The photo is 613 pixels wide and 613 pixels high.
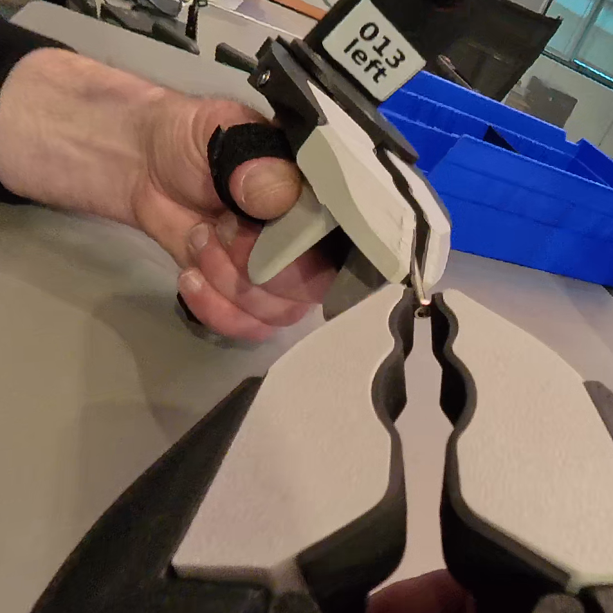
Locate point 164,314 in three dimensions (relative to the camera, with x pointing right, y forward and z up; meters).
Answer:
(-0.065, 0.286, -0.004)

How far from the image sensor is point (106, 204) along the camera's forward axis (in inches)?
11.71

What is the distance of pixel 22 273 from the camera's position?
28.3 cm

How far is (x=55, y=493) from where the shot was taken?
198 millimetres

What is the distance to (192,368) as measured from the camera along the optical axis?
26.1 centimetres

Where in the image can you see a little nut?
(422, 311)

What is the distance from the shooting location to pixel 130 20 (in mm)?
917

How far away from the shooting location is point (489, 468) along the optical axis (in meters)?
0.07

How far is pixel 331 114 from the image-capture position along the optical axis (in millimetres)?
178

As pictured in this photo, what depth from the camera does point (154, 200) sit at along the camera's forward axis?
0.891 ft

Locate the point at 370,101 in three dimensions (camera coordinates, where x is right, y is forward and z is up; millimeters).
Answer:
(35, 260, 101)
